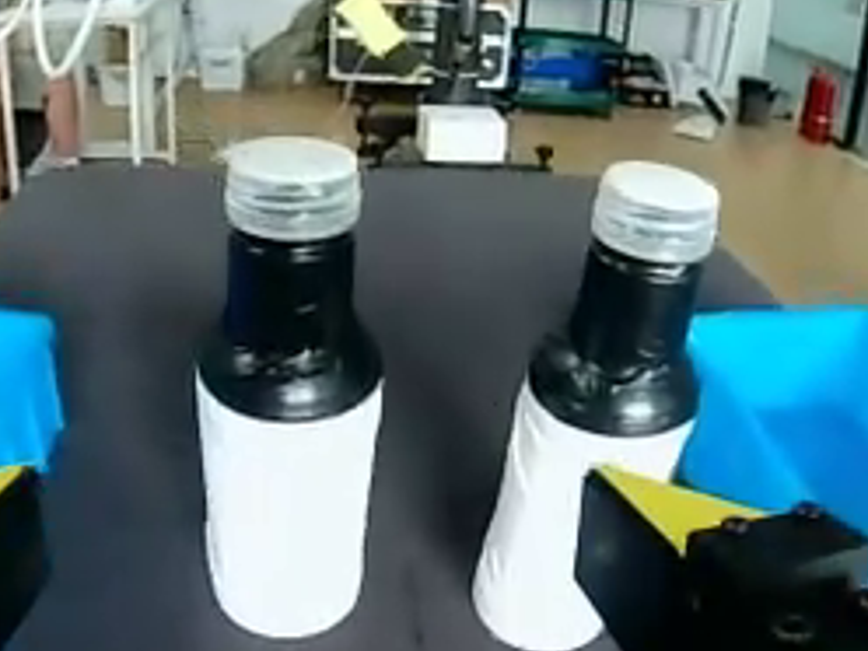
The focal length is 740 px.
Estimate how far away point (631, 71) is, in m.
4.28
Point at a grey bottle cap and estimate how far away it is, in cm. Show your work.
Pixel: (295, 187)
Edges: (229, 189), (358, 189)
Span in the image = 358 − 229 = 129 px
Actual span ≈ 3.7 cm
Distance from the camera = focal length × actual span / span in the image = 740 × 3.7 / 129 = 21.2 cm
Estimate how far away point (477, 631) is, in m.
0.28
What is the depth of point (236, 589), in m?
0.26
